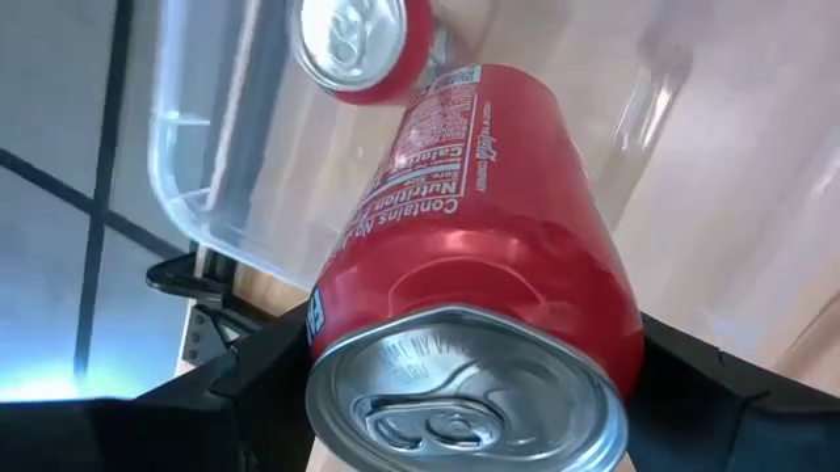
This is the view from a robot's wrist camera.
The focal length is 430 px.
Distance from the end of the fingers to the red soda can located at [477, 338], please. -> 1.7 in.
